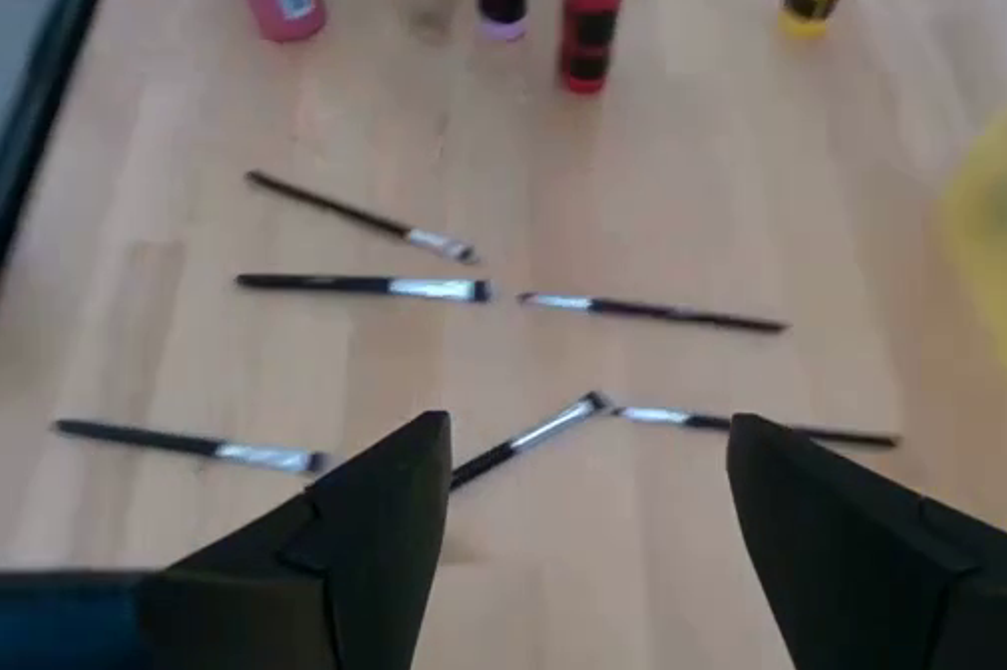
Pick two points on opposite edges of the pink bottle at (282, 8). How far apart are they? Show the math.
Real size ≈ 4.3 cm
Endpoints: (252, 8), (324, 8)
Apparent size = 324 - 252 = 72 px
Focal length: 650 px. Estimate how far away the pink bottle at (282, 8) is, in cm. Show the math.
Depth = focal length * real size / apparent size = 650 * 4.3 / 72 = 38.8 cm
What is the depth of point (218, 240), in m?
0.36
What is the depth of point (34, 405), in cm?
31.3
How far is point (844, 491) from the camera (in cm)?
7.6
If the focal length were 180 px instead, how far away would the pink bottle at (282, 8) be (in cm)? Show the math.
Depth = focal length * real size / apparent size = 180 * 4.3 / 72 = 10.8 cm
